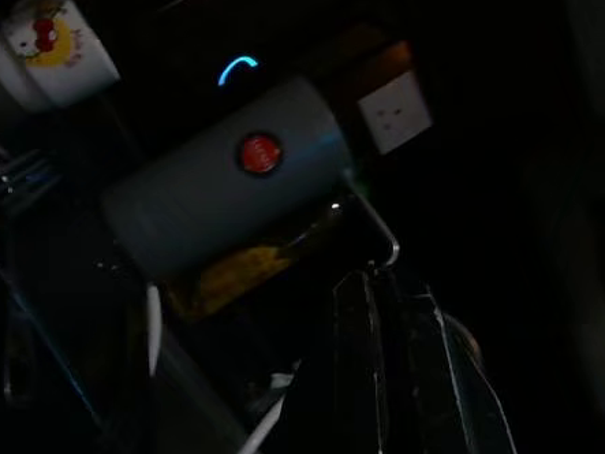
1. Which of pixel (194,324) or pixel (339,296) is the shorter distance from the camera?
Pixel (339,296).
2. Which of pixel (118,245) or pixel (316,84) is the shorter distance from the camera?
Pixel (118,245).
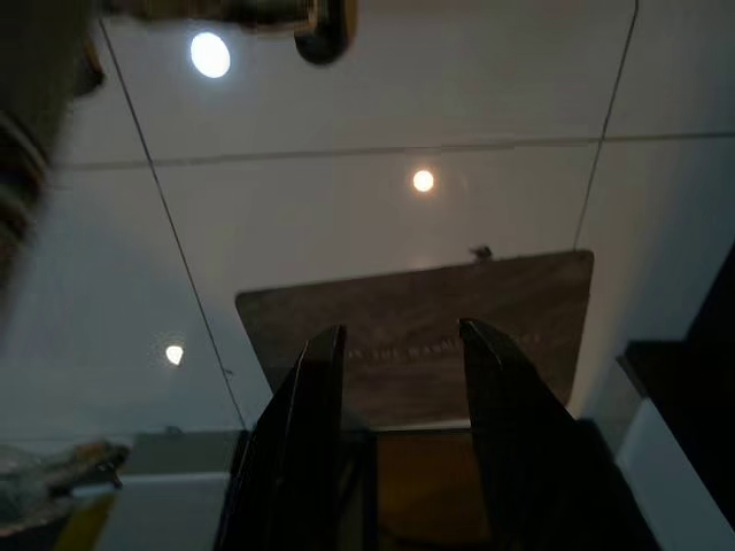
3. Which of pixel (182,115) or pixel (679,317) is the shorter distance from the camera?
Pixel (182,115).
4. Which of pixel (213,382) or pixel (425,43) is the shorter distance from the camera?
Pixel (425,43).
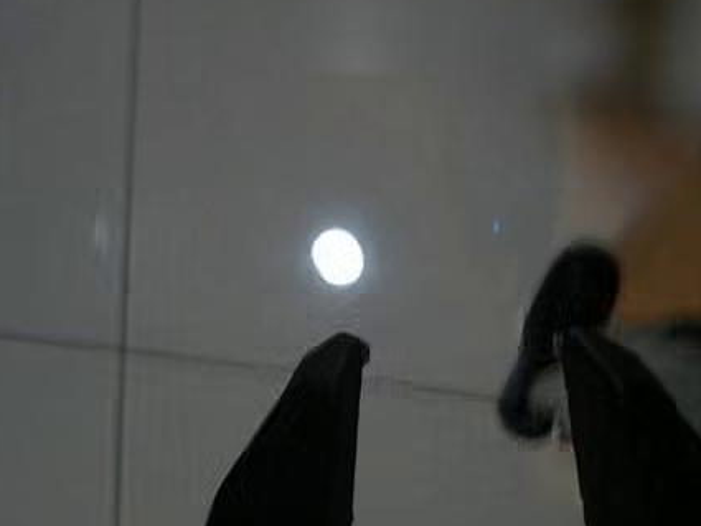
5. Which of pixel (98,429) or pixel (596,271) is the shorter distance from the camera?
Pixel (596,271).
